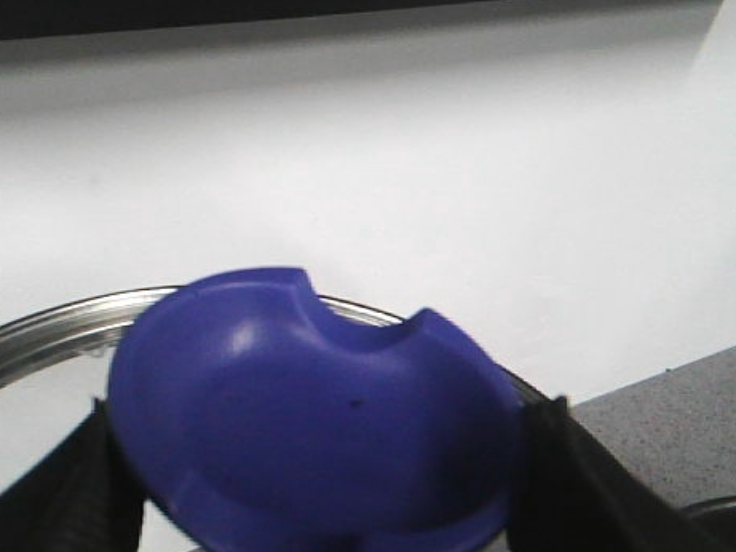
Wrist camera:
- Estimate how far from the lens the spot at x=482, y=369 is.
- It's about 12.7 cm away.
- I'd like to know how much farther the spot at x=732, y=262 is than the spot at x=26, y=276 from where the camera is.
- Estimated 26.3 cm.
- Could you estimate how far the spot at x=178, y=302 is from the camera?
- Estimated at 12.3 cm.
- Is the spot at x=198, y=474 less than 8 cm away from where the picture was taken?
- No
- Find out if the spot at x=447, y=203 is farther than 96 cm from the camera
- No
